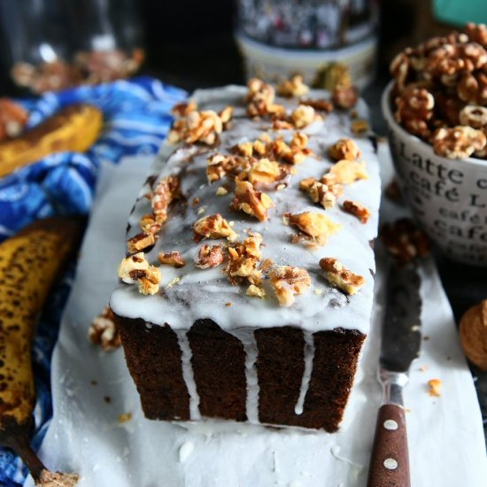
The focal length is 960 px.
What would you say the width of the white glaze icing at [275, 235] is?
A. 0.250 m
B. 0.119 m
=> B.
From the camera, how far is the walnut half at [341, 275]?
A. 0.435 m
B. 0.727 m
C. 0.260 m
=> A.
Longest side of the walnut piece at [199, 127] — how long?
A. 0.036 m
B. 0.078 m
C. 0.053 m
=> A.
